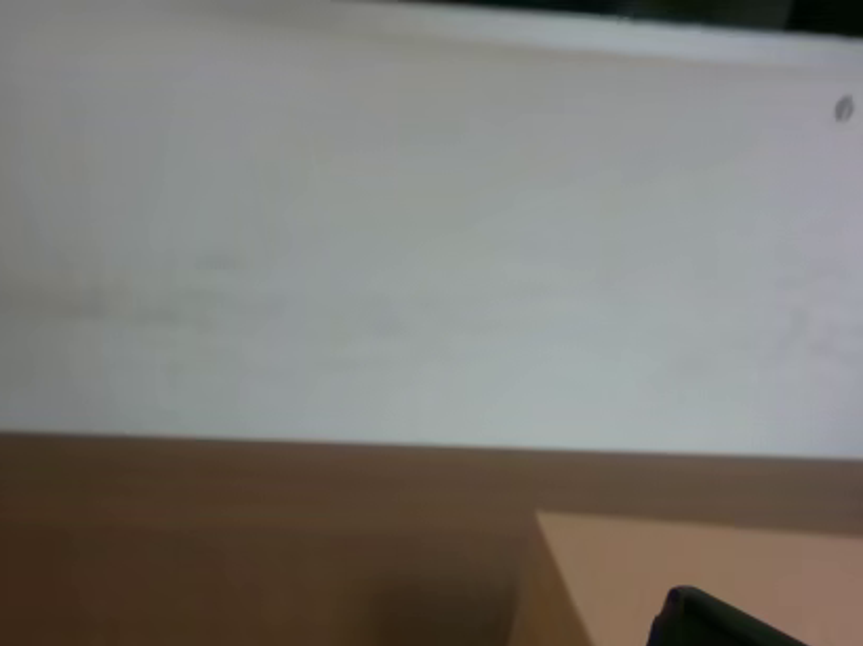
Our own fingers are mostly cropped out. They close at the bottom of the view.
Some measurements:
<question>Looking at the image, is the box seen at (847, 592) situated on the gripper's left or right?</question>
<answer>right</answer>
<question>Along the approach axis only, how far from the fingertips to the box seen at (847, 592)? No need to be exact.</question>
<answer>18 centimeters</answer>
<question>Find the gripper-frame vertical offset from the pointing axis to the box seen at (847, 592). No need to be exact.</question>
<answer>down 16 centimeters</answer>
